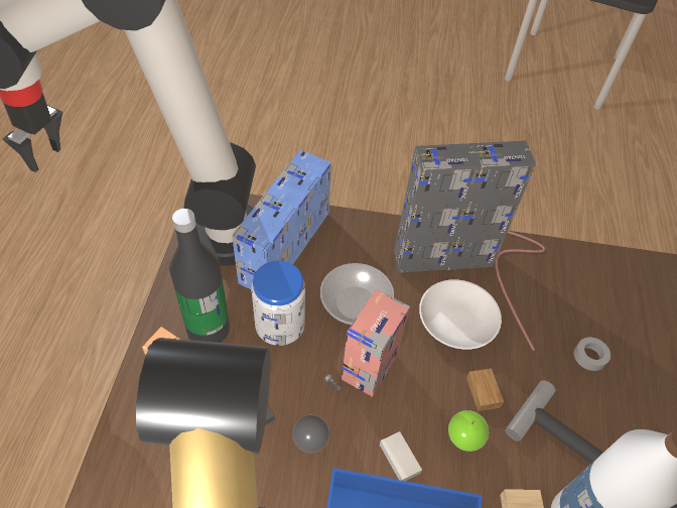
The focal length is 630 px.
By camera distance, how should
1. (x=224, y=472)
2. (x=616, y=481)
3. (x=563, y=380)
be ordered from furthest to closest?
(x=563, y=380) > (x=616, y=481) > (x=224, y=472)

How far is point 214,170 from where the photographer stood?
3.350ft

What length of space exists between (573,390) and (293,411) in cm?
46.5

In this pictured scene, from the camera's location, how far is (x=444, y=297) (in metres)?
1.151

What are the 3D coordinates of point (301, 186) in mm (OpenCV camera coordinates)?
(-66, -119, 1113)

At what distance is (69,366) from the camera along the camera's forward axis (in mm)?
1823

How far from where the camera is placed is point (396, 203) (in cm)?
227.8

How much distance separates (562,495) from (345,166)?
1640 millimetres

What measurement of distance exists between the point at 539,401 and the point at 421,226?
340 millimetres

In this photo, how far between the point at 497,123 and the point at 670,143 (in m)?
0.671

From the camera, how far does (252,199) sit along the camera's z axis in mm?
1284

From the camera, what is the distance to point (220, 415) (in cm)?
53.3

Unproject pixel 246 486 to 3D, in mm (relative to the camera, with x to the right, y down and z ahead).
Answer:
(-80, 201, 541)

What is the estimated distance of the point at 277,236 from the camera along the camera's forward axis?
1048 millimetres

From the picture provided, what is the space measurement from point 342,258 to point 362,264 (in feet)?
0.208

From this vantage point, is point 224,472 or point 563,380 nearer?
point 224,472

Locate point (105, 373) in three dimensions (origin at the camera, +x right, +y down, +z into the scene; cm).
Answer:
(-68.6, 35.1, 181.6)

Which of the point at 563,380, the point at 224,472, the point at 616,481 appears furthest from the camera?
the point at 563,380

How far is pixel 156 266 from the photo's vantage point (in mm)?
2055

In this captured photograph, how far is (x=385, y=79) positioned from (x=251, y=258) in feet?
6.029

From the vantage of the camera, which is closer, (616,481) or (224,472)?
(224,472)

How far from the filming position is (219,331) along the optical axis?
1051 millimetres

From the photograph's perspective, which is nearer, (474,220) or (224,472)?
(224,472)
